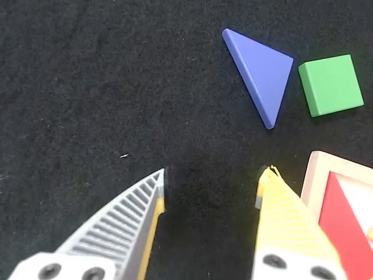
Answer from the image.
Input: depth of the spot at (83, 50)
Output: about 5.9 inches
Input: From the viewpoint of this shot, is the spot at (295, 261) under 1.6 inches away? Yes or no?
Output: no
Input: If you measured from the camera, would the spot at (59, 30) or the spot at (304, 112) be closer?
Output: the spot at (59, 30)
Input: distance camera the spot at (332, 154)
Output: about 6.8 inches
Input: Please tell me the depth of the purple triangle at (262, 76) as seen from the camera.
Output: about 6.4 inches
